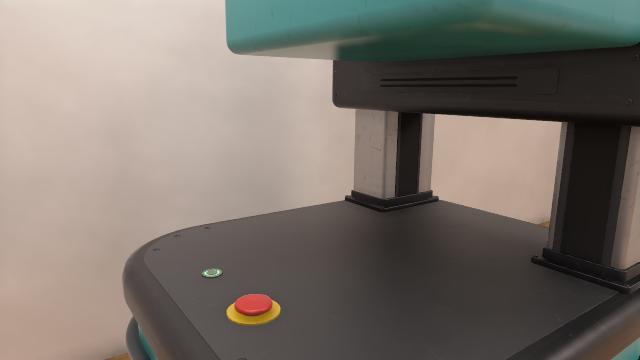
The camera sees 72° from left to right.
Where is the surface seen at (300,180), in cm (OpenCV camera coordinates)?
(-4.2, 0.1, 94.1)

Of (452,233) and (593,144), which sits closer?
(593,144)

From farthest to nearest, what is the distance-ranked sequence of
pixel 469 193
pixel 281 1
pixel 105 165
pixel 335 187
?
pixel 469 193, pixel 335 187, pixel 105 165, pixel 281 1

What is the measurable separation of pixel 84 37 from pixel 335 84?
393mm

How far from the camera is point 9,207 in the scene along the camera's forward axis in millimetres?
648

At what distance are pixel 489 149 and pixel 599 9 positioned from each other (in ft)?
3.457

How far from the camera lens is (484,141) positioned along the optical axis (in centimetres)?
129.9

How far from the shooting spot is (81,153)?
0.691 meters

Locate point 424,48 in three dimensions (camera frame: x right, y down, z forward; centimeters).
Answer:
(10.0, -12.5, 41.8)

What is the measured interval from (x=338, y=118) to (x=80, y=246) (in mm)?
559

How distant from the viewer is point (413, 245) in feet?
1.844

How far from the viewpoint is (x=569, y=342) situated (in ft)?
1.158

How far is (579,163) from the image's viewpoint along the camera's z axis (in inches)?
18.26

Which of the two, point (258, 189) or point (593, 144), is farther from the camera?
point (258, 189)

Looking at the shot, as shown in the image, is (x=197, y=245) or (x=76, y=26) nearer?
(x=197, y=245)

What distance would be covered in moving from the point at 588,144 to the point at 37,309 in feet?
2.627

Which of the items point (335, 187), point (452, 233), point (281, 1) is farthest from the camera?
point (335, 187)

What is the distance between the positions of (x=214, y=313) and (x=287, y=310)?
0.065 m

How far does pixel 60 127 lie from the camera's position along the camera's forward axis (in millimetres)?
668

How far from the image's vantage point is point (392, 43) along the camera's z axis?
0.375m

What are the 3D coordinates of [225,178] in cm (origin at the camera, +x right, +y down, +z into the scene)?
(-18.1, -0.3, 84.0)

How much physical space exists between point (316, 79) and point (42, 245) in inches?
22.81

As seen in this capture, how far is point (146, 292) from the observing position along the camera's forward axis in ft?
1.423
